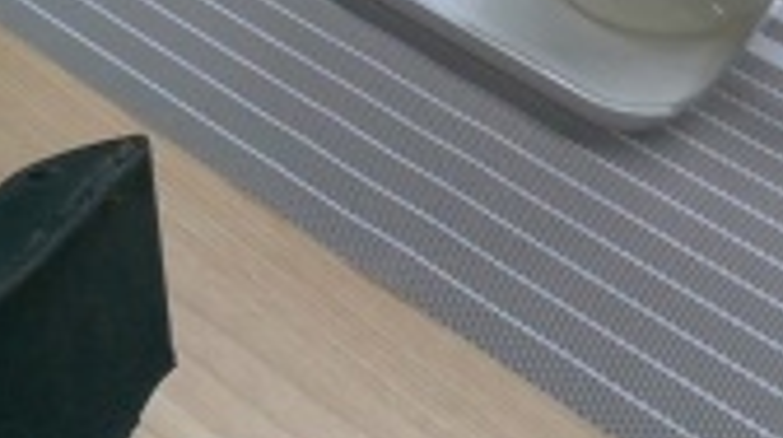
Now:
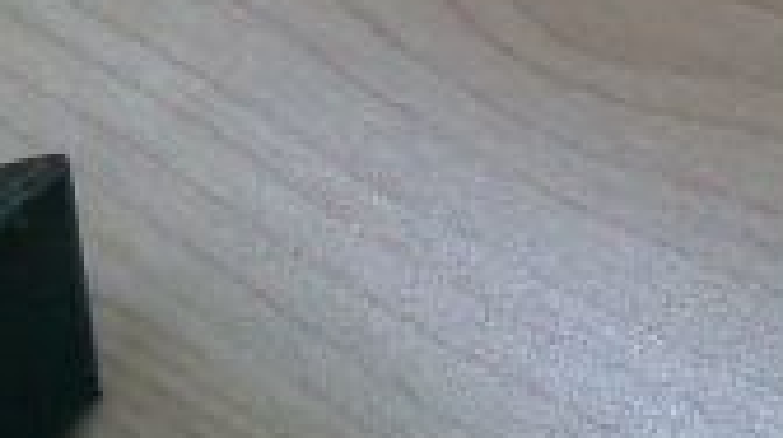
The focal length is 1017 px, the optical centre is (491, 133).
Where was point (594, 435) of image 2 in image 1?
out of view
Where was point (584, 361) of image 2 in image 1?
out of view
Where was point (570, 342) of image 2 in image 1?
out of view
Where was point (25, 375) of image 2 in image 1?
on the gripper
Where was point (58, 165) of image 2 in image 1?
on the gripper
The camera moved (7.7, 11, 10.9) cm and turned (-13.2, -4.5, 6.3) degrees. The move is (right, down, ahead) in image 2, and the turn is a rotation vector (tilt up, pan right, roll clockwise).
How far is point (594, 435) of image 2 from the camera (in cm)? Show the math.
In image 1: out of view, so can't triangulate
Depth ≈ 9.4 cm
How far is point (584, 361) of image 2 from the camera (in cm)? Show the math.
In image 1: out of view, so can't triangulate
Depth ≈ 9.7 cm
